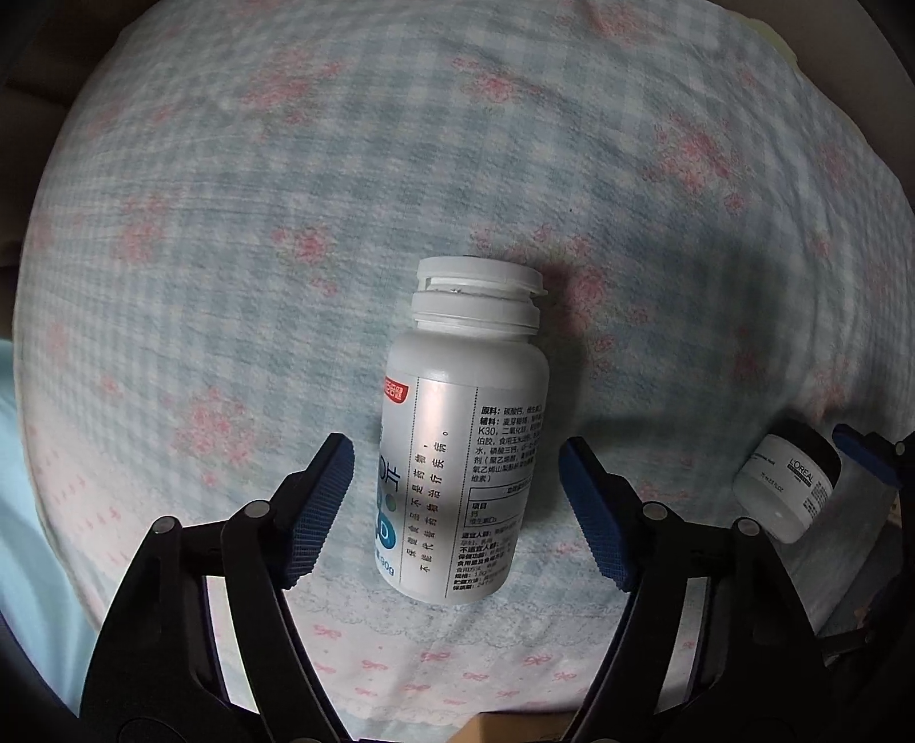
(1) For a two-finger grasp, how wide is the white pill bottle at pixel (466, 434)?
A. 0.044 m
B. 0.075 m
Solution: A
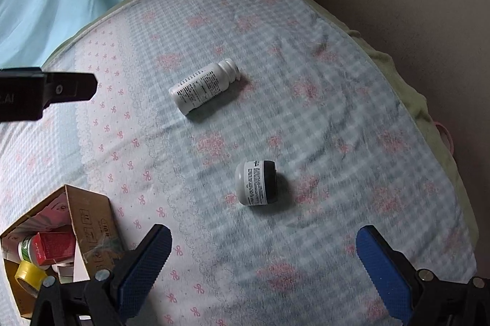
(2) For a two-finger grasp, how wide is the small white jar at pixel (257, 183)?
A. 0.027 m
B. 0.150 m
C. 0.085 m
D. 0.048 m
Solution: D
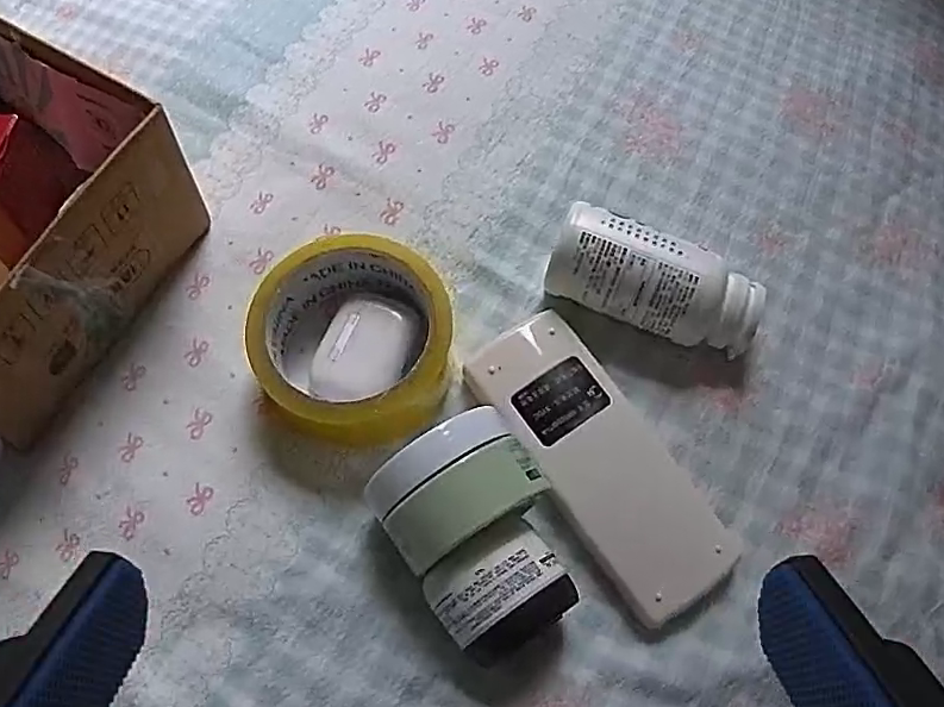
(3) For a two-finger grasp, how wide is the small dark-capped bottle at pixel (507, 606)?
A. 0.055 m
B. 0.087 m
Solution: A
